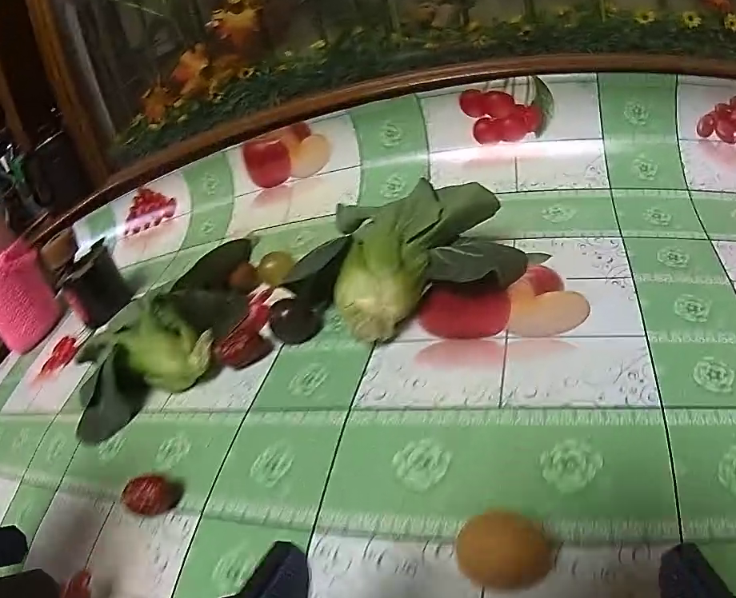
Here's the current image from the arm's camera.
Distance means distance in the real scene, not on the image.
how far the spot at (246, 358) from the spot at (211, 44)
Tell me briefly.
The distance is about 44.1 inches.

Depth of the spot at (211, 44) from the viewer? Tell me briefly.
Looks like 42.7 inches.

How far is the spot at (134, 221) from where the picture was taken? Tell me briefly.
Estimated at 20.9 inches.

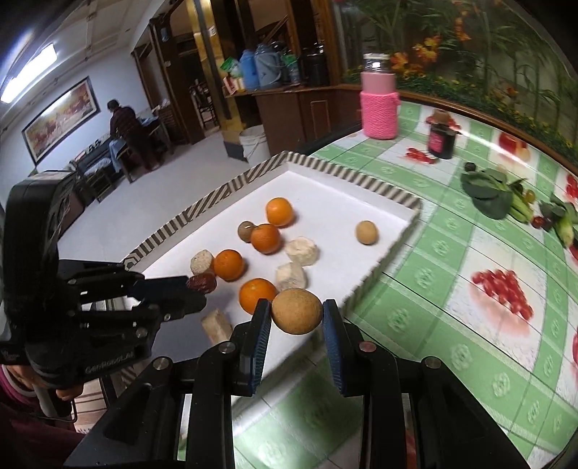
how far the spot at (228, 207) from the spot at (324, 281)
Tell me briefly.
The distance is about 7.1 inches.

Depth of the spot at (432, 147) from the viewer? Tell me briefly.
Looks like 13.0 inches.

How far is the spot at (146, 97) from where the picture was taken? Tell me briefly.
Estimated at 117.2 inches.

